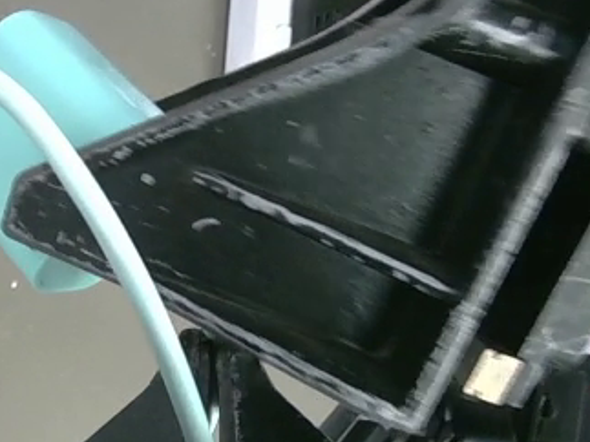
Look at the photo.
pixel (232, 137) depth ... 12.0 centimetres
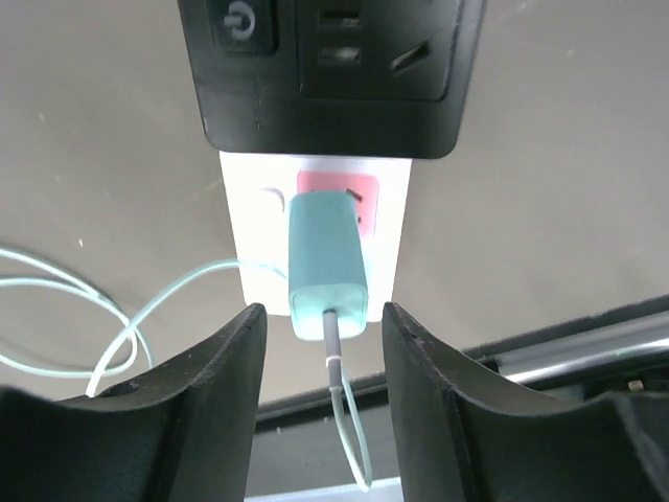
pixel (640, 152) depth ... 17.8 centimetres
